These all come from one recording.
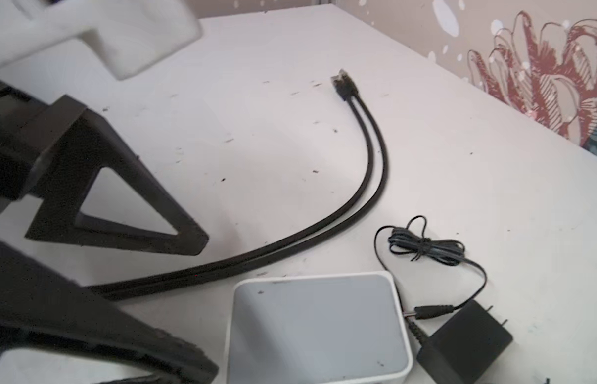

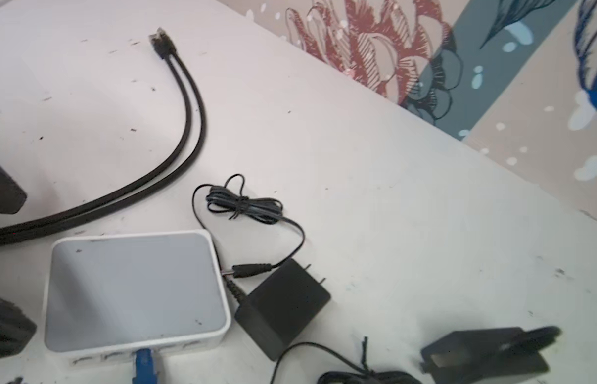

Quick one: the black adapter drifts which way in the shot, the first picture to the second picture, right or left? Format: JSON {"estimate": "left"}
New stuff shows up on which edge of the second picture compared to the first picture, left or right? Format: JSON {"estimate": "right"}
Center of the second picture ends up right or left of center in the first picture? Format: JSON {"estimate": "right"}
